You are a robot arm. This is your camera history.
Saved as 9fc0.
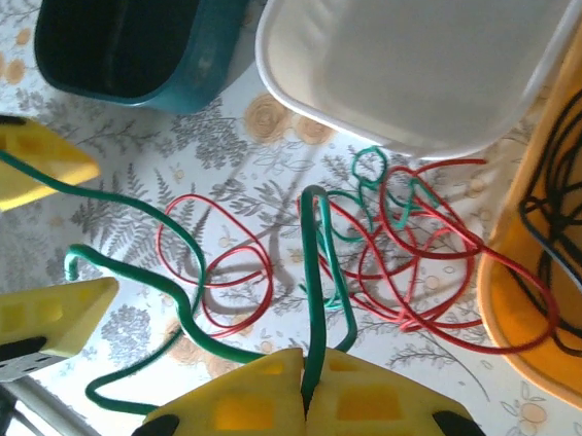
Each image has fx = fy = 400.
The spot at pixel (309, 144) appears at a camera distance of 30 cm.
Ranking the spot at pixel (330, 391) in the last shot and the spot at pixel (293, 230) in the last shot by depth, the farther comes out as the spot at pixel (293, 230) in the last shot.
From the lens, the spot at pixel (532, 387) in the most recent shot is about 24 cm away.
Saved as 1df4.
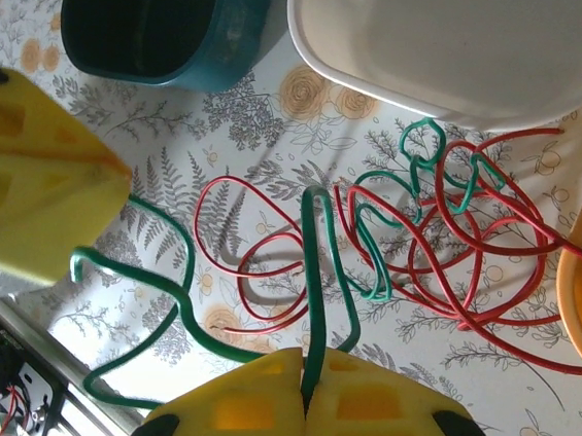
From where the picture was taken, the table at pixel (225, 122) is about 32 cm away.
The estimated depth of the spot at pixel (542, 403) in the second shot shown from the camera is 21 cm.
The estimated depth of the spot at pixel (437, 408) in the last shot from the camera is 6 cm.
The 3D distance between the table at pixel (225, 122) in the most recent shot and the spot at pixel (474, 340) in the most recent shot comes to 23 cm.
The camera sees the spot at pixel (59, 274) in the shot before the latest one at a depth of 39 cm.
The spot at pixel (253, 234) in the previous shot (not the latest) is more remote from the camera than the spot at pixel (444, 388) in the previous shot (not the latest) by 6 cm.
